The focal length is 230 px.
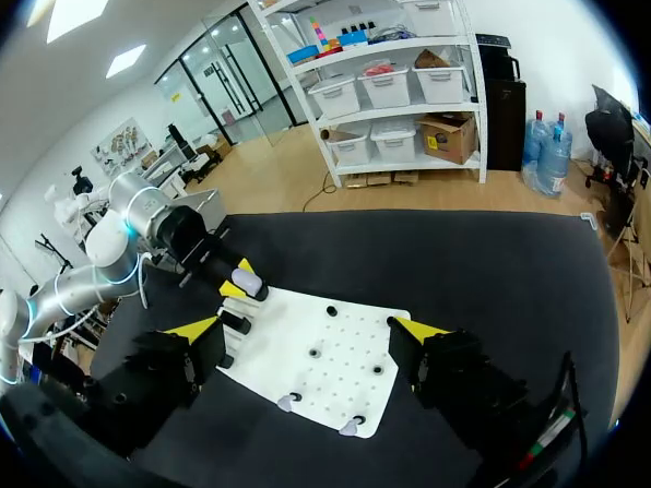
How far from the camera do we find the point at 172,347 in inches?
2.34

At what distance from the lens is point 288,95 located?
305.3 centimetres

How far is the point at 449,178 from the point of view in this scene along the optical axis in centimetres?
148.8

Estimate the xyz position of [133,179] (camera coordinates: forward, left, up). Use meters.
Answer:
(0.325, 0.375, 0.127)

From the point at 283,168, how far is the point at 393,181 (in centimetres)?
132.1

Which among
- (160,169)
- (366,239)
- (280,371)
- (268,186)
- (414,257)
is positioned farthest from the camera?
(160,169)

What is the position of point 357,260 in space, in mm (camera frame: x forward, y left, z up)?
(350, -49, -25)

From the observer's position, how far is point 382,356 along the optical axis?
23.6 cm

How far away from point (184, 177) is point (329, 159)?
10.057ft

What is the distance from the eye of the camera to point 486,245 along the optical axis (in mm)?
280

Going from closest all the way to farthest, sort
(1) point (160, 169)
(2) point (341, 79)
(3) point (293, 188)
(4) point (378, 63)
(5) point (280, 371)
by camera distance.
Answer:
(5) point (280, 371) → (4) point (378, 63) → (2) point (341, 79) → (3) point (293, 188) → (1) point (160, 169)

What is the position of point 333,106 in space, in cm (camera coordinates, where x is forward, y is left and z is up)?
(129.0, -6.1, 87.8)

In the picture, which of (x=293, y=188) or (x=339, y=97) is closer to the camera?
(x=339, y=97)

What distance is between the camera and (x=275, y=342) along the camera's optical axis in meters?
0.291

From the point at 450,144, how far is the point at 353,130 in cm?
71.9

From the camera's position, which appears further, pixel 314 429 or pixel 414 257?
pixel 414 257

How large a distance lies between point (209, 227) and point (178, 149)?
3.789m

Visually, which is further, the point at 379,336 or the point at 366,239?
the point at 366,239

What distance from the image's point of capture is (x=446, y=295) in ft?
0.857

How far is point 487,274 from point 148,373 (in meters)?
0.340

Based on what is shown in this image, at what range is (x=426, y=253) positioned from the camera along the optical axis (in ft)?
1.026

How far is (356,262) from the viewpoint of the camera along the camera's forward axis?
0.348 meters

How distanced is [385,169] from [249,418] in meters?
1.650
